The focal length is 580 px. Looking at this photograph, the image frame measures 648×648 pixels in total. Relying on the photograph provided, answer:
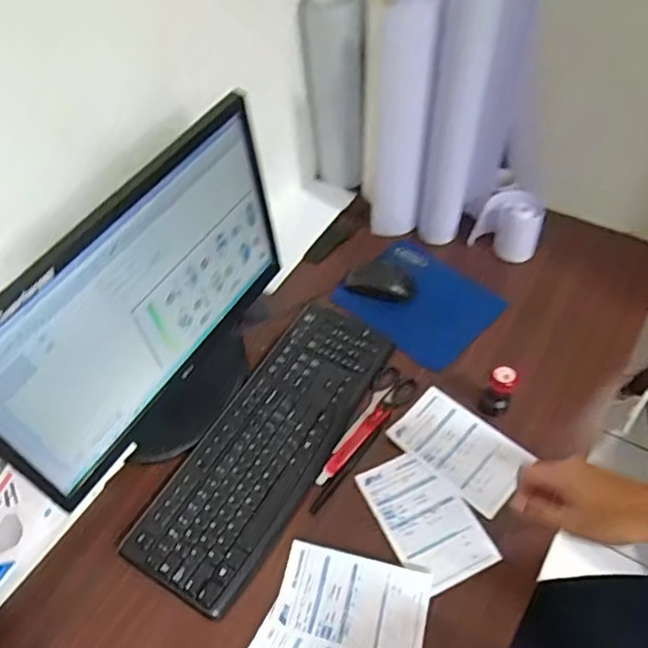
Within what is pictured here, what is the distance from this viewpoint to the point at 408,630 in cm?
61.8

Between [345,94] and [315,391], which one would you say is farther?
[345,94]

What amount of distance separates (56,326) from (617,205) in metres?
1.239

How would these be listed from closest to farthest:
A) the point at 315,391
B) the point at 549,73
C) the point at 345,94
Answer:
the point at 315,391, the point at 345,94, the point at 549,73

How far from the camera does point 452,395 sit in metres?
0.804

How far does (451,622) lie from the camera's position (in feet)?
2.460

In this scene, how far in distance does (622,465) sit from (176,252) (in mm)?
1409

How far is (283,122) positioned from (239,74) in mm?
105

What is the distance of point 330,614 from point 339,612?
10 mm

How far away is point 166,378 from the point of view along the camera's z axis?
706 mm

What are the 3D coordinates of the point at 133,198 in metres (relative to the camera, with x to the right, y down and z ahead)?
(-0.194, -0.127, 0.591)

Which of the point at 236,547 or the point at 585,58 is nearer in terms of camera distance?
the point at 236,547

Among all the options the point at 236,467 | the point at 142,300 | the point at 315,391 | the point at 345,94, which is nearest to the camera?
the point at 142,300

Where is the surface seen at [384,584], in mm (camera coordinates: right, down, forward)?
(69, 296, 647)

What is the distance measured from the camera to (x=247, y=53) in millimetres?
901

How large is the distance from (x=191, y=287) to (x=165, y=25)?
0.436m

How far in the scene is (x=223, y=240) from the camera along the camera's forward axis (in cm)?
71.2

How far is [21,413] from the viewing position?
53.8cm

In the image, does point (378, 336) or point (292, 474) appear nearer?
point (292, 474)

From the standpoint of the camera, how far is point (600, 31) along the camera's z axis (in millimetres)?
915

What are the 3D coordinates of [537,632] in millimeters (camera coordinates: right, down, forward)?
(269, 389, 723)

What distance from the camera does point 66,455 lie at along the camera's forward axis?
0.612 meters

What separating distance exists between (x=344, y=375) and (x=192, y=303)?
0.240 metres
